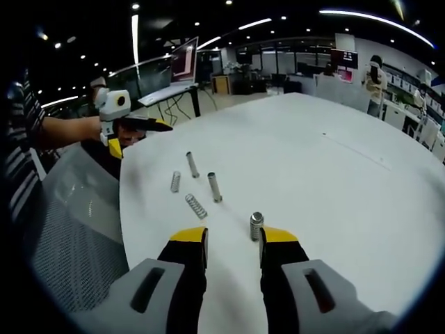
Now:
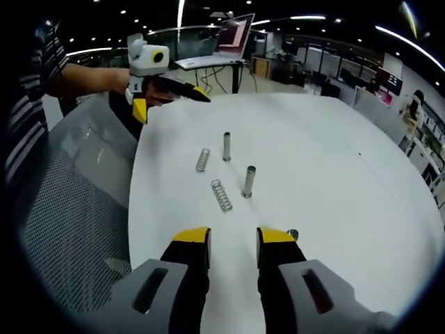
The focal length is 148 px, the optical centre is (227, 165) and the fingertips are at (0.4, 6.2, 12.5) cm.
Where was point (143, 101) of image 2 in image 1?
[117, 140]
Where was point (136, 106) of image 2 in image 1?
[112, 146]
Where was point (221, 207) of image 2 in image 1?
[198, 215]
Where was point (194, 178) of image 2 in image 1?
[171, 198]
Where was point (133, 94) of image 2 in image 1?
[107, 137]
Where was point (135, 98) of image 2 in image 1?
[109, 139]
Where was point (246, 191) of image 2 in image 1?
[216, 197]
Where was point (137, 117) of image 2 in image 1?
[114, 155]
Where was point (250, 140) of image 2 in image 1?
[214, 154]
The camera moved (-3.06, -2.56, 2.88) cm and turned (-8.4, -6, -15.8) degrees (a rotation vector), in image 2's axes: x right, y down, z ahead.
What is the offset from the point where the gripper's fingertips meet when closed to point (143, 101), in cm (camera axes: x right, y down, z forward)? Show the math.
Same point in image 1: (117, 140)
Lens distortion: too large to triangulate
Estimated depth ≈ 18.4 cm
Right of the camera ≈ -12.9 cm
Down from the camera ≈ -9.7 cm
Offset = (right, down, depth) − fingertips = (-12.9, -9.7, 18.4) − (0.4, 6.2, 12.5) = (-13.3, -15.9, 5.9) cm
Between the fingers? no
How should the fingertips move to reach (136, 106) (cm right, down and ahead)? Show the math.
Same point in image 1: (112, 146)
Lens distortion: too large to triangulate
Estimated depth ≈ 17.5 cm
Right of the camera ≈ -13.5 cm
Down from the camera ≈ -8.7 cm
Offset = (right, down, depth) − fingertips = (-13.5, -8.7, 17.5) − (0.4, 6.2, 12.5) = (-13.9, -14.9, 5.0) cm
Between the fingers? no
